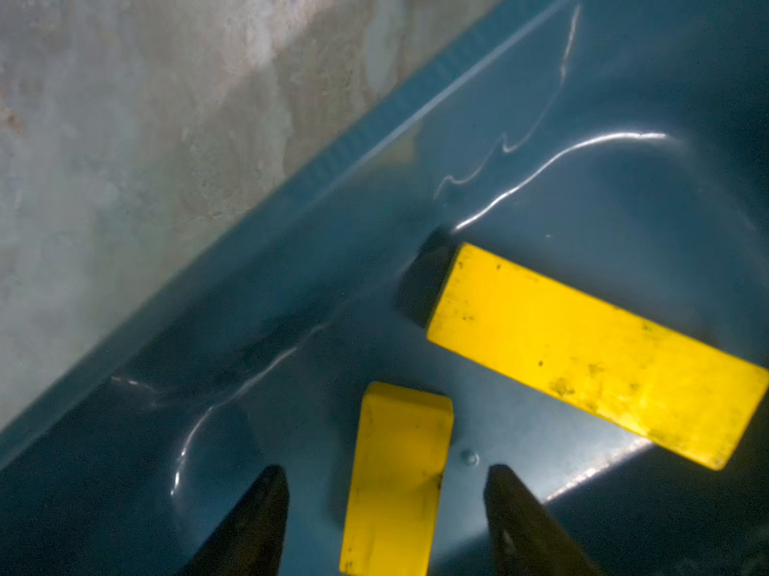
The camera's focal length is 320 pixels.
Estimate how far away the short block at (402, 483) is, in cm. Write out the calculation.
Real size ≈ 2.8 cm
Opposite edges: (351, 477), (440, 489)
Size in pixels = sqrt((440 - 351)^2 + (489 - 477)^2) = 90 px
Distance from the camera = focal length * real size / size in pixels = 320 * 2.8 / 90 = 10.0 cm
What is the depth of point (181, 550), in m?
0.126
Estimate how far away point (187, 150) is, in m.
0.119
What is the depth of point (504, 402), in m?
0.109
